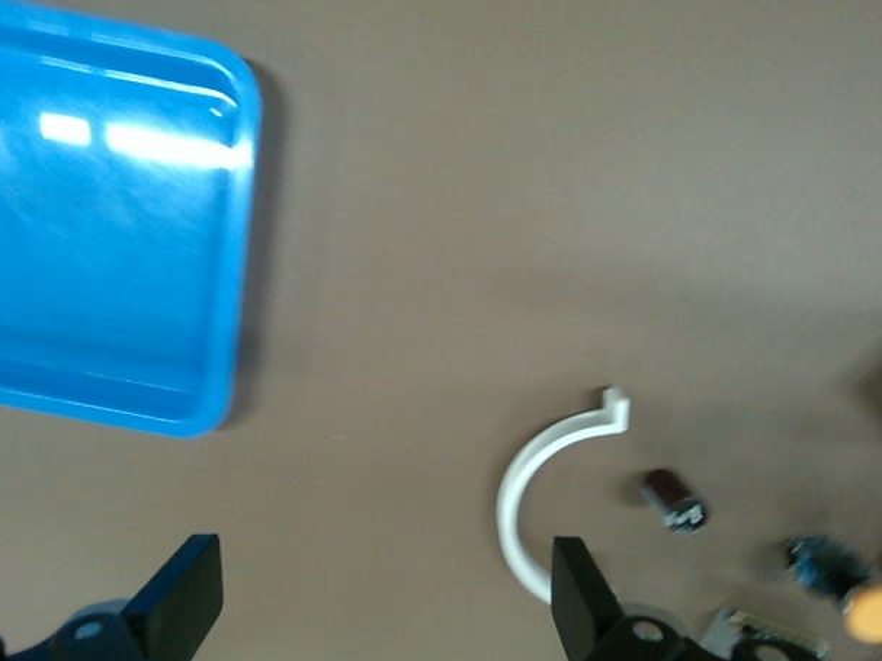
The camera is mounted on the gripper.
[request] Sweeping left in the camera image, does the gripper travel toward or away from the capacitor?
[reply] Away from
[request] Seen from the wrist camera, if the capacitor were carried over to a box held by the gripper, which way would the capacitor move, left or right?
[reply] Left
